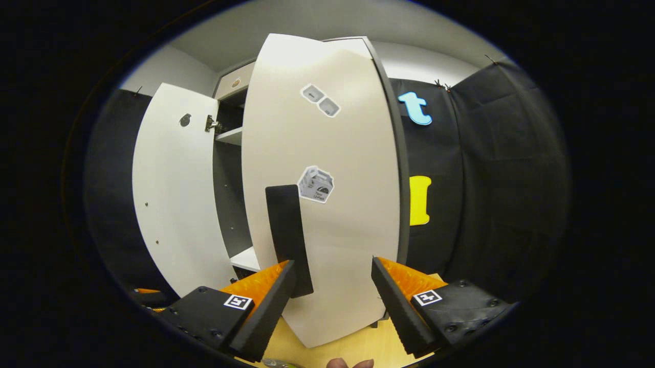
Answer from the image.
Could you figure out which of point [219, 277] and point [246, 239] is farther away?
Point [246, 239]
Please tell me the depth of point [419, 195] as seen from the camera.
About 84.7 cm
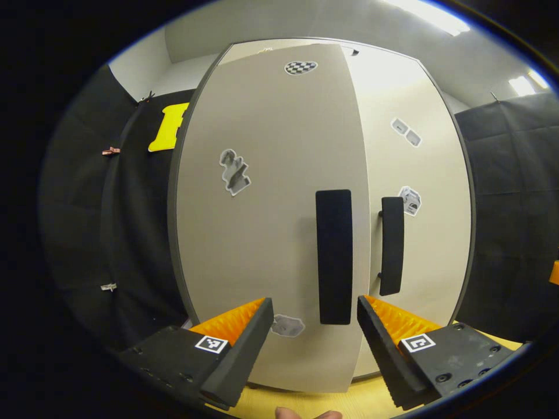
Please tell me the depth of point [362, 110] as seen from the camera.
About 22.0 cm
